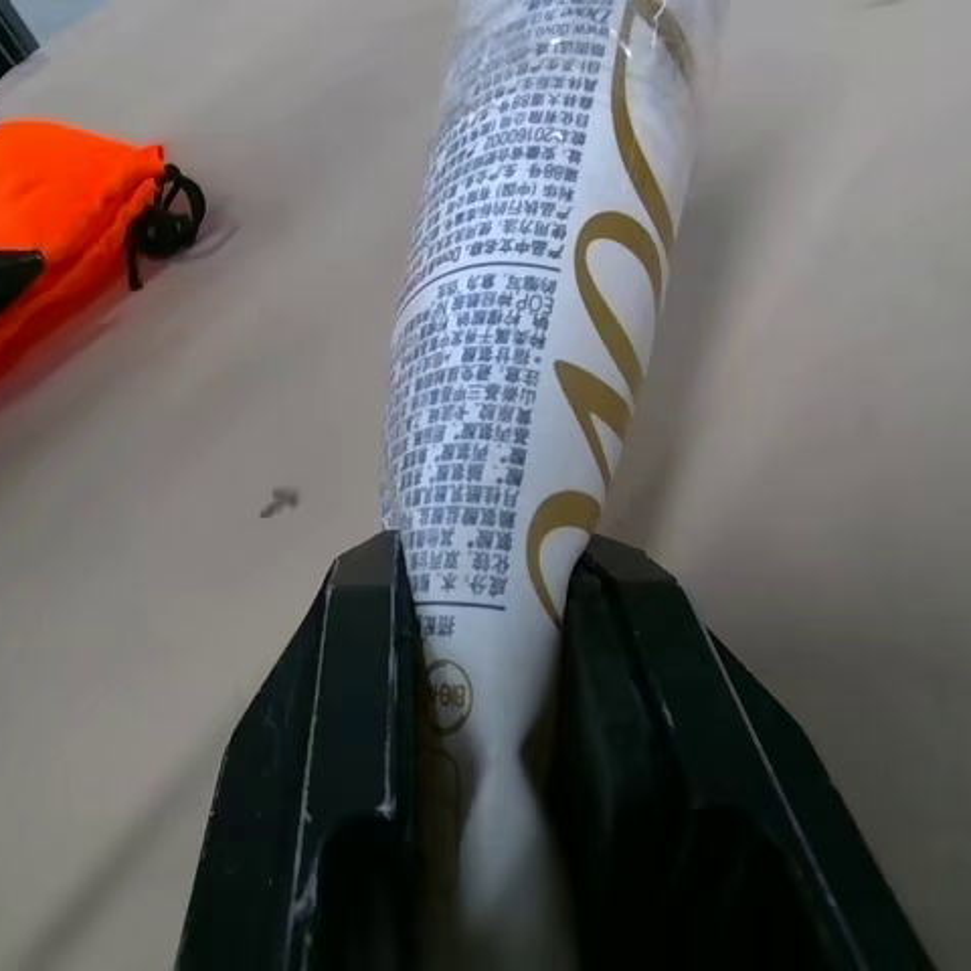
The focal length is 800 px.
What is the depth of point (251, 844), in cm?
5.6
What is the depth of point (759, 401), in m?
0.122
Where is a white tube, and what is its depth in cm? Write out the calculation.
Position in the image: (561, 160)
Edges: (385, 456), (605, 489)
Apparent size = √((605 − 385)² + (489 − 456)²) = 222 px
Physical size ≈ 2.3 cm
Depth = focal length × physical size ÷ apparent size = 800 × 2.3 ÷ 222 = 8.3 cm
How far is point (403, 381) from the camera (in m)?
0.089
